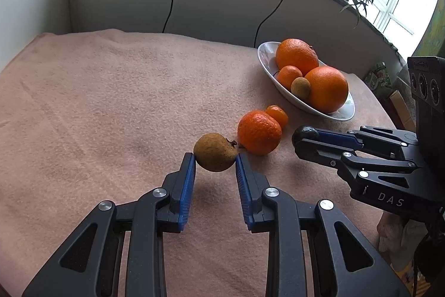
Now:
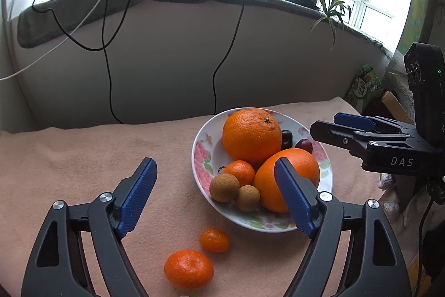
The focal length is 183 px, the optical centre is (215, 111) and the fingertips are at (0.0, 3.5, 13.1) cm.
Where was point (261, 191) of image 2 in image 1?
[311, 84]
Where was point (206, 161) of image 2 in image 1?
[266, 64]
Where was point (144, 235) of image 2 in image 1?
[214, 105]
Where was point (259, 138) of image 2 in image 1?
[307, 54]
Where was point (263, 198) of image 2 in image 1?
[311, 92]
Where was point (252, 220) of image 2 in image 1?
[304, 104]
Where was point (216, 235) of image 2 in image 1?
[279, 109]
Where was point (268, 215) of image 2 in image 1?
[312, 107]
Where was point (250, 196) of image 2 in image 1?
[305, 82]
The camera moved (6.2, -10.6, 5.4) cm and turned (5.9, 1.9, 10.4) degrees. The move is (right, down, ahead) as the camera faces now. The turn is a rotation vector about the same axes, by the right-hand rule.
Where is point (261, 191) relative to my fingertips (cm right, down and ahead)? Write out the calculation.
Same point in image 1: (311, 84)
Lens distortion: too large to triangulate
Depth by eye ≈ 15.4 cm
Right of the camera ≈ 4.3 cm
Down from the camera ≈ 7.5 cm
Offset = (right, down, depth) - fingertips = (4.3, 7.5, 15.4) - (0.0, 3.5, 13.1) = (4.3, 4.0, 2.3) cm
Between the fingers? no
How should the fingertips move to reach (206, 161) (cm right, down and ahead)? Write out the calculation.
Same point in image 1: (266, 64)
Lens distortion: small
Corrected for the turn = (266, 64) rotated by (-5.9, -1.9, -10.4) degrees = (251, 76)
Parallax in y = 76 - 161 = -85 px
Pixels from centre = 76 - 111 = -35 px
Depth = (focal length · move down - pixels from centre · move ahead) / parallax = (183 · (-10.6) - (-35) · 5.4) / (-85) = (-1939.8 - (-189)) / (-85) = -1750.8 / (-85) = 20.6 cm
Right of the camera ≈ -1.1 cm
Down from the camera ≈ 5.8 cm
Offset = (right, down, depth) - fingertips = (-1.1, 5.8, 20.6) - (0.0, 3.5, 13.1) = (-1.1, 2.3, 7.5) cm
Between the fingers? no
